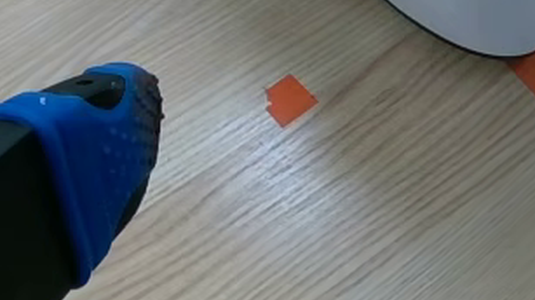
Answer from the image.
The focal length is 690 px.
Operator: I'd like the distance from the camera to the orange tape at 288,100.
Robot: 30.3 cm
